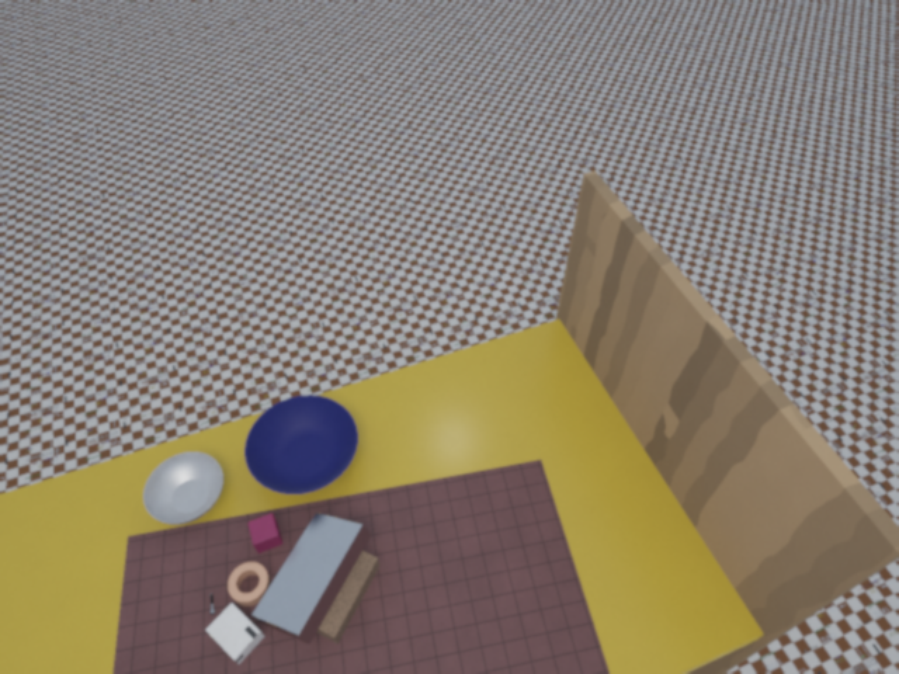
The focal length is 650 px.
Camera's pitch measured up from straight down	39 degrees
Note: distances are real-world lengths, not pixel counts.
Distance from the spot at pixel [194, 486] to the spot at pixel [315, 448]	19.1 cm
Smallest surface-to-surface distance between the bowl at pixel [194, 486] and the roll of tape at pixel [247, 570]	9.6 cm
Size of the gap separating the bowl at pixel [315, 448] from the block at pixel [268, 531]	2.9 cm
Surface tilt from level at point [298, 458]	0 degrees
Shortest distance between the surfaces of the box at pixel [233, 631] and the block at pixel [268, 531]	7.7 cm
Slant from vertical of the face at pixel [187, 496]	90 degrees
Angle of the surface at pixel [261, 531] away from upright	89 degrees
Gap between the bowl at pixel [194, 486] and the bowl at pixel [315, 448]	3.9 cm
